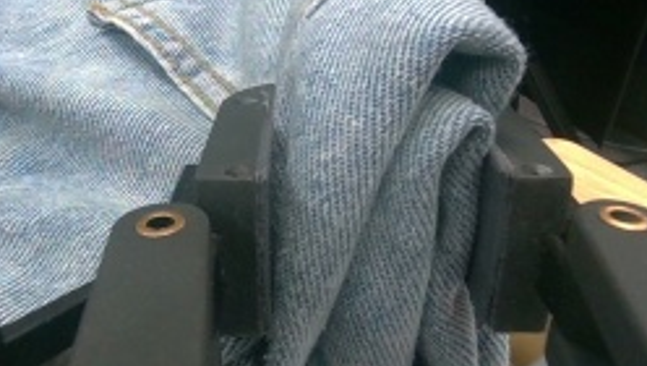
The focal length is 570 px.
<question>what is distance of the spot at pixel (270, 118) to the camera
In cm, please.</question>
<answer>Depth: 9.5 cm.</answer>
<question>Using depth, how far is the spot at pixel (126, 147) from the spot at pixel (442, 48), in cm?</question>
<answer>Best guess: 7.0 cm.</answer>
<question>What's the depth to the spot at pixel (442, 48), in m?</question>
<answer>It's roughly 0.082 m from the lens.</answer>
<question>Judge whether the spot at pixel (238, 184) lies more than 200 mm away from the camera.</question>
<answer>No.</answer>
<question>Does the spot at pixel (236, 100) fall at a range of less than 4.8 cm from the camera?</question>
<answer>No.</answer>
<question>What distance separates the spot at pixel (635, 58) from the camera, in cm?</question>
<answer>Looks like 129.1 cm.</answer>
